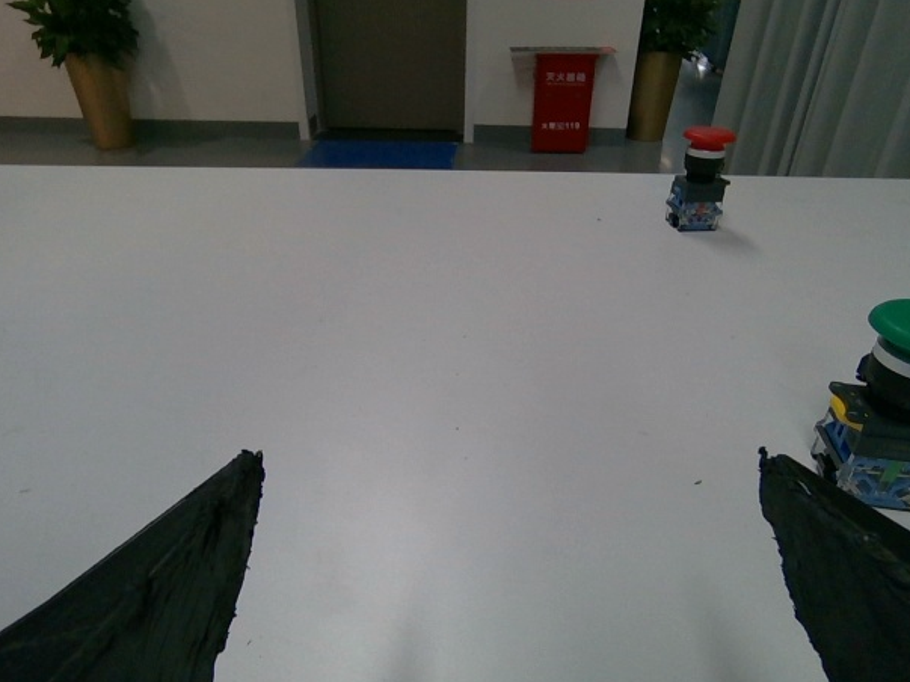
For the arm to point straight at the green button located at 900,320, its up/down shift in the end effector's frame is 1 inch down.
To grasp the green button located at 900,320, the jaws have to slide right.
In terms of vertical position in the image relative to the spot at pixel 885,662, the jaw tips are further up.
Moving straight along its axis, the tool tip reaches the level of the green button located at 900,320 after 4 inches.
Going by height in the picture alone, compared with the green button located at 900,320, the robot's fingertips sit lower.
